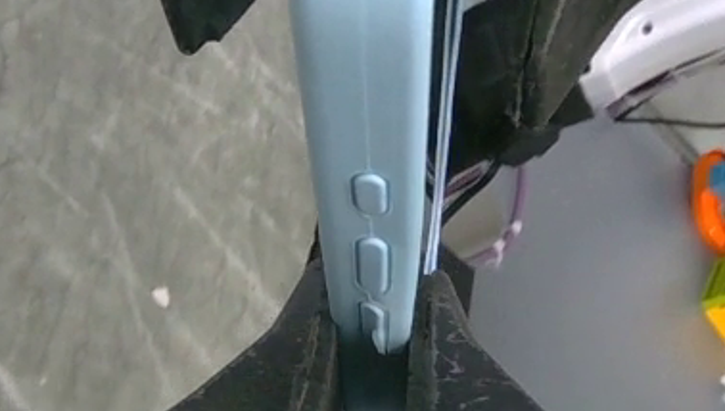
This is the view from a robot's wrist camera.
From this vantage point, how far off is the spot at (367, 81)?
~7.9cm
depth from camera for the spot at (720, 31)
~41.5cm
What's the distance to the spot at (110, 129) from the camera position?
~41.4cm
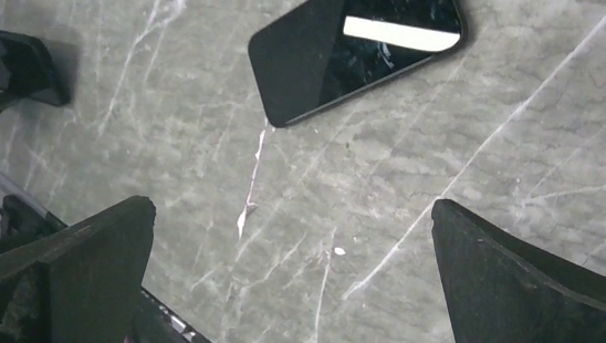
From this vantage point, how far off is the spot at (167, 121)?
~40.8cm
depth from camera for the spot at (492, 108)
~25.6cm
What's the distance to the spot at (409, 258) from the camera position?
~29.6cm
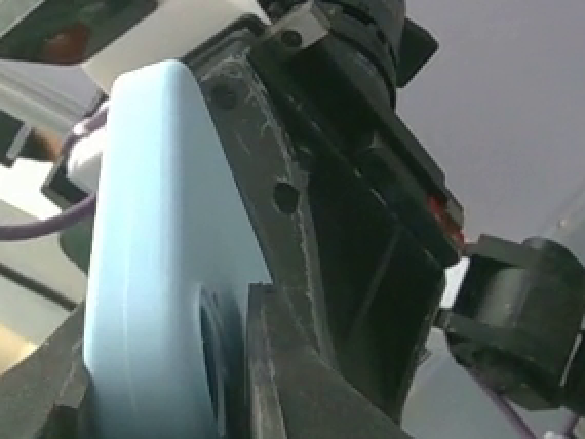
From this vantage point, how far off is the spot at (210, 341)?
~10.8cm
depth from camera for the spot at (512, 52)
~77.1cm
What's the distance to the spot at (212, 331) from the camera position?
~11.0cm
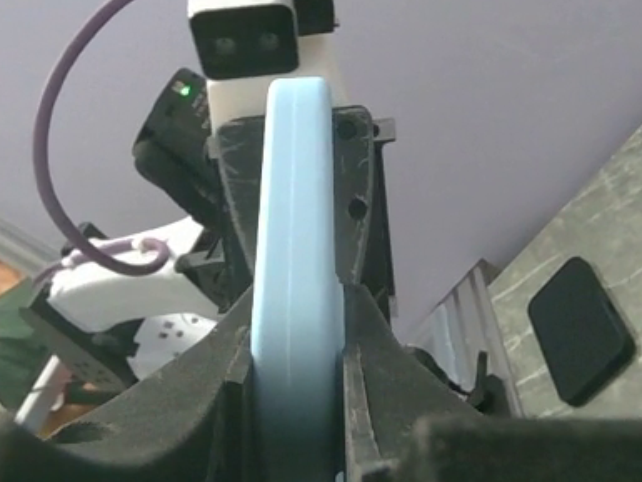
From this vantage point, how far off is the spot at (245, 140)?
~28.6cm
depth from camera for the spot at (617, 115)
~76.4cm
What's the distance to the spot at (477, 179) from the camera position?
~81.0cm
